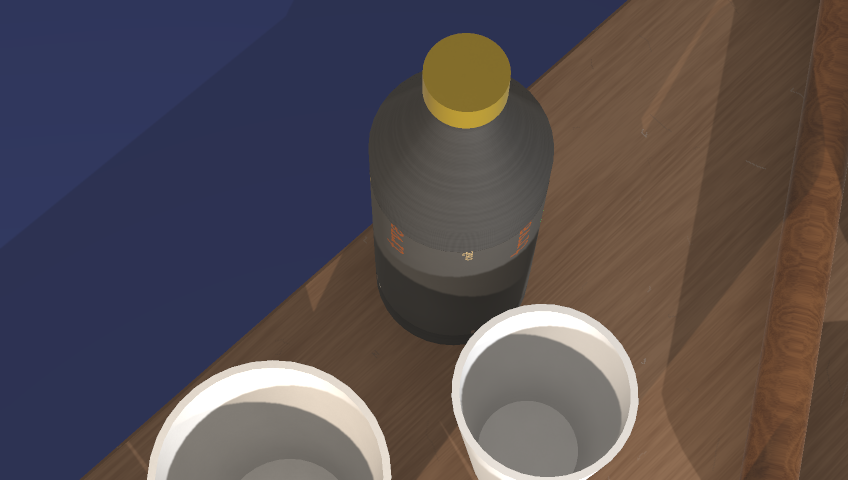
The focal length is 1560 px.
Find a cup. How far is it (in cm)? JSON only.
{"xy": [543, 395], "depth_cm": 68.5}
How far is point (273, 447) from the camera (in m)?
0.670
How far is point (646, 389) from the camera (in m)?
0.700
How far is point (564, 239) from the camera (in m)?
0.725
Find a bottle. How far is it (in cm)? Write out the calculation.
Position in the image: (457, 190)
Opposite edges: (371, 189), (547, 189)
Apparent span = 547 - 371 = 176 px
Actual span ≈ 6.6 cm
Depth = focal length · actual span / apparent span = 1560 · 6.6 / 176 = 58.5 cm
